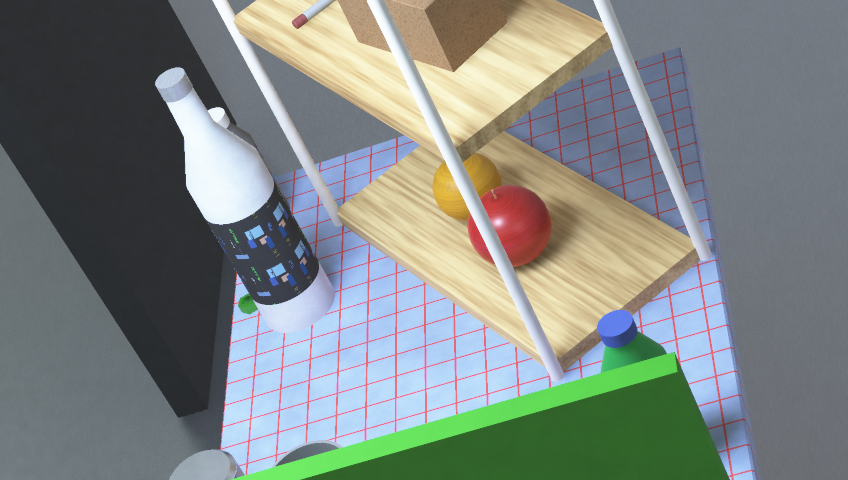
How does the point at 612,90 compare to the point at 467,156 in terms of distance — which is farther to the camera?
the point at 612,90

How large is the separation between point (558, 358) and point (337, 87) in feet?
1.03

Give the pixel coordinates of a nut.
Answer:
(247, 304)

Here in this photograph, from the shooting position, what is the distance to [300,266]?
6.940 ft

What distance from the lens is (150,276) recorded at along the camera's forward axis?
332.1 centimetres

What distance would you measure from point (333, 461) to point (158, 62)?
222.0 centimetres

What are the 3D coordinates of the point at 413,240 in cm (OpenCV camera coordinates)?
(-1.0, 0.1, 216.1)

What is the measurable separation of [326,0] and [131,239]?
1.32 meters

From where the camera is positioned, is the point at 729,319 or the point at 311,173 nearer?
the point at 729,319

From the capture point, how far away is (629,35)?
12.187 ft

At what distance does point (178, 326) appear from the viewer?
337.3cm

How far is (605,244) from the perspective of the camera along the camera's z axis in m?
2.04

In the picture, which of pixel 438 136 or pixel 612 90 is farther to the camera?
pixel 612 90

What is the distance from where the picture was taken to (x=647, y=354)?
68.55 inches

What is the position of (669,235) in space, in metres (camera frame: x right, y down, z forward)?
(0.229, -0.004, 2.019)

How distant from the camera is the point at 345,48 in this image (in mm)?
1978

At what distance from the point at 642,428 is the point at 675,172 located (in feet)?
1.62

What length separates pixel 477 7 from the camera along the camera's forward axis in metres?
1.88
